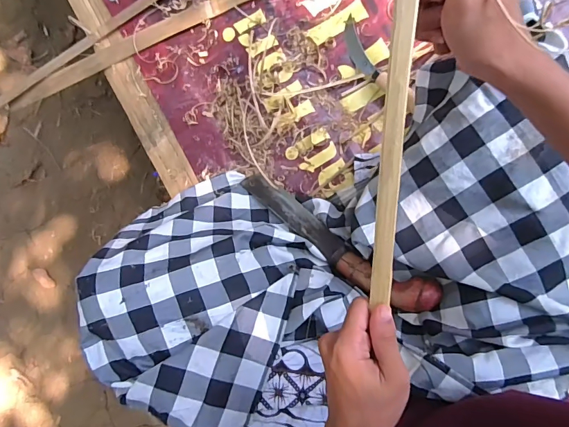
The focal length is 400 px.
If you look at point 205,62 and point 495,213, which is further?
point 205,62

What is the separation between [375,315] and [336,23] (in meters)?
0.506

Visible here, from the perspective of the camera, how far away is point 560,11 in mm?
574

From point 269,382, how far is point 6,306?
3.611 feet

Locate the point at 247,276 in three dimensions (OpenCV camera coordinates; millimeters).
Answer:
(-47, 82, 515)

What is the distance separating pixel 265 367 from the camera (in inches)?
19.09

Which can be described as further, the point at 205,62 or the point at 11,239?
the point at 11,239

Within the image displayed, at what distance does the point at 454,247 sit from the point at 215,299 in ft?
0.944

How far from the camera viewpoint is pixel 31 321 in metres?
1.197

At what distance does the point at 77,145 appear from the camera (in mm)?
1183

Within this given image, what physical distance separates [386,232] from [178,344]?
0.312 meters

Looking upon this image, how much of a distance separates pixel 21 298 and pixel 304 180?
1.036 m

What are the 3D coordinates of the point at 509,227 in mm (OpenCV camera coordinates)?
(247, 15, 440)

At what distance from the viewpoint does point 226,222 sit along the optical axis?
0.612 meters

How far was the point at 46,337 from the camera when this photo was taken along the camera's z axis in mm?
1198

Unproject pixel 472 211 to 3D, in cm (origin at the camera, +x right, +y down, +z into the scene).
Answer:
(21.8, -0.3, 46.2)

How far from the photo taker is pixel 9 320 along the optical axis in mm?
1214

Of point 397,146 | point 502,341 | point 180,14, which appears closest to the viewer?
point 397,146

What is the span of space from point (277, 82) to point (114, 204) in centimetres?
74.2

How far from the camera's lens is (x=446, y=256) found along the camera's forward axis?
0.450 meters

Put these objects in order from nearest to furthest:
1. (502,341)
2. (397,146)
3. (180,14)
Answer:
(397,146) → (502,341) → (180,14)

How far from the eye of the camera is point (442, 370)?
0.415 meters

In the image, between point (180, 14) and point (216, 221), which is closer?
point (216, 221)
